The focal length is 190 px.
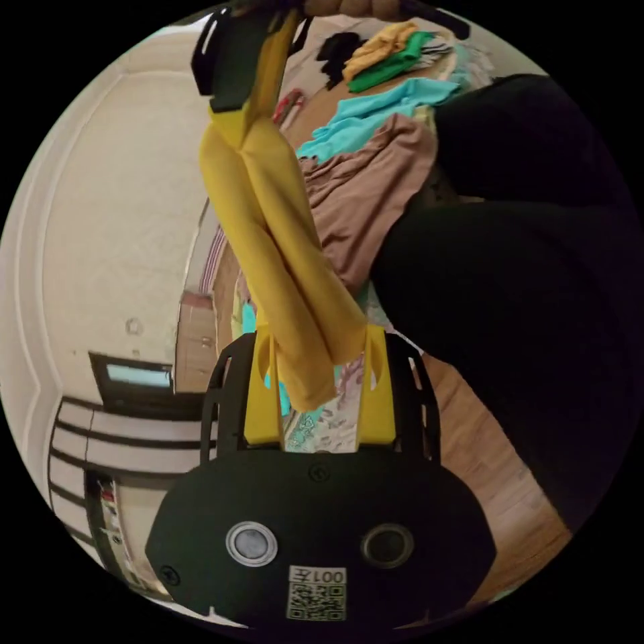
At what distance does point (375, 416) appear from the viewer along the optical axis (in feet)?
0.223

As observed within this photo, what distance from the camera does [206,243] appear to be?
5.624 feet

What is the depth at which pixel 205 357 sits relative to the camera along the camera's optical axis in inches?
77.14

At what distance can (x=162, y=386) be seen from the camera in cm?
223.5

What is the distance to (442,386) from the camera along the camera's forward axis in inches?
28.63

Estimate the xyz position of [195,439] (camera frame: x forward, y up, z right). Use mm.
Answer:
(2358, -1857, -2172)

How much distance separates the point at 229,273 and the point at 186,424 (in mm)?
2946

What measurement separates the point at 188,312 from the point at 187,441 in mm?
2247

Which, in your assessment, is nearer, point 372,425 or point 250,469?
point 250,469

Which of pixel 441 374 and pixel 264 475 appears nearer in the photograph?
pixel 264 475

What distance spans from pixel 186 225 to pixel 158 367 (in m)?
2.034

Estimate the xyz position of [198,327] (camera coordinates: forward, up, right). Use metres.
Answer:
(1.755, 0.002, -1.360)

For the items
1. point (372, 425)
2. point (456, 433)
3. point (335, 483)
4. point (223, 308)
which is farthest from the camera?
point (223, 308)

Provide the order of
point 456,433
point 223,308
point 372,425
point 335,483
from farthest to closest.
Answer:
point 223,308 > point 456,433 > point 372,425 > point 335,483

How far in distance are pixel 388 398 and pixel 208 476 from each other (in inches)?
2.89

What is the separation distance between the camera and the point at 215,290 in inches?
70.73

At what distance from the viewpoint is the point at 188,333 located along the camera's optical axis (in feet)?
5.602

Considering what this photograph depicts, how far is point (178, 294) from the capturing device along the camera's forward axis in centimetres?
181.6

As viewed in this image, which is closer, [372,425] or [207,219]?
[372,425]

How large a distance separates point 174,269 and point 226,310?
1.274 m

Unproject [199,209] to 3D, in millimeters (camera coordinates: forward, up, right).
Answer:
(1508, 1246, -1344)

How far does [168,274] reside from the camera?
1.656m

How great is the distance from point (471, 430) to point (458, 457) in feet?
0.488
